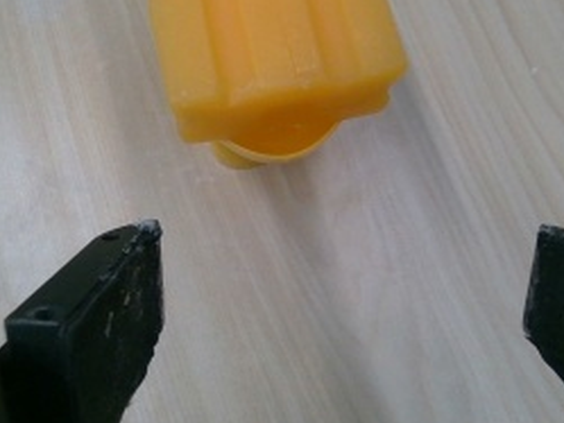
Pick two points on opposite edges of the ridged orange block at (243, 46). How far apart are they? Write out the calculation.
Real size ≈ 7.0 cm
Edges: (159, 59), (395, 25)
Size in pixels = √((395 − 159)² + (59 − 25)²) = 238 px
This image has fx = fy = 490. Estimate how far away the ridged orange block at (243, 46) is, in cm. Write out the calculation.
Depth = focal length × real size ÷ size in pixels = 490 × 7.0 ÷ 238 = 14.4 cm
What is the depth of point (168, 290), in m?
0.207
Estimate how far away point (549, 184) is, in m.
0.234
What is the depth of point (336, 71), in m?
0.143
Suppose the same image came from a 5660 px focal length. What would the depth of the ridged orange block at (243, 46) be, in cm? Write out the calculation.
Depth = focal length × real size ÷ size in pixels = 5660 × 7.0 ÷ 238 = 166.5 cm
